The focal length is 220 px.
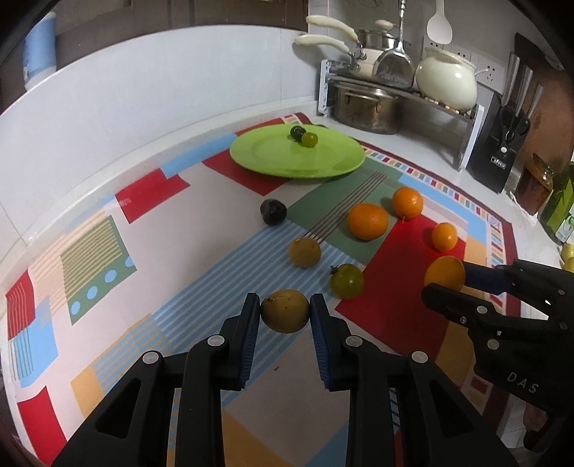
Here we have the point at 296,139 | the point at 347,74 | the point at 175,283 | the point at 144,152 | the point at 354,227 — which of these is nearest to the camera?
the point at 175,283

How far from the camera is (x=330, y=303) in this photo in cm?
17.4

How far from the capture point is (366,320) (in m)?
0.162

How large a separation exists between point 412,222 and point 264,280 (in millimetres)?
194

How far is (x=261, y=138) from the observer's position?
37.5 centimetres

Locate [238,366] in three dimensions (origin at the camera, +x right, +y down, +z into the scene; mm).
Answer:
(-16, 42, 66)

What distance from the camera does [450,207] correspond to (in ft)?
0.882

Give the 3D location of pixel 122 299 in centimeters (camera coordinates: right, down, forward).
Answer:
(-15.8, 5.5, 16.8)

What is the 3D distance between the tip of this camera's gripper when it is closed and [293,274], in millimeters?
64

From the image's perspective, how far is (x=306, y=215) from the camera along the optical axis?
0.808ft

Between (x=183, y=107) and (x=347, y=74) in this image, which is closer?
(x=183, y=107)

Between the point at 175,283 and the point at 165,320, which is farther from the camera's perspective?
the point at 175,283

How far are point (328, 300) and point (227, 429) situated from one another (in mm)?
128

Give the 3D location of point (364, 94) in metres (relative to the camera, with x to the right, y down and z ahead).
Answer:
(0.182, -0.339, 0.396)

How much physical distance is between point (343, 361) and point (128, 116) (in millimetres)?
382

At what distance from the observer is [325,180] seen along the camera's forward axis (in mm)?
298

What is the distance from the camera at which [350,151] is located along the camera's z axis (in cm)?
34.2

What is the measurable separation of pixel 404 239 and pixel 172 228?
265mm

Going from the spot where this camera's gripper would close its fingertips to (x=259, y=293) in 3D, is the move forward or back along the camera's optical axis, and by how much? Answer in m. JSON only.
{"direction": "forward", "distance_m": 0.050}

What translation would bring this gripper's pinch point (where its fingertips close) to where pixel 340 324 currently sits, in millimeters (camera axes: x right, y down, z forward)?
(24, 0, -42)

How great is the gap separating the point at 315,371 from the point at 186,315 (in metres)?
0.111

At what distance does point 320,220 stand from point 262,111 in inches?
12.71

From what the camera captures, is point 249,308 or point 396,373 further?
point 249,308

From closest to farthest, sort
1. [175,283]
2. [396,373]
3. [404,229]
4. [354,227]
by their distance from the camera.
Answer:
[396,373] → [175,283] → [354,227] → [404,229]

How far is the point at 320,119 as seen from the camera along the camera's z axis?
1.702 feet

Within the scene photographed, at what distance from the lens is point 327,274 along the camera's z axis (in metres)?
0.193

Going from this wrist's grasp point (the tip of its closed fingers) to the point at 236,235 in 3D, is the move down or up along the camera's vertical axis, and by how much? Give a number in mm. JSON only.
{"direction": "up", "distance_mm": 43}
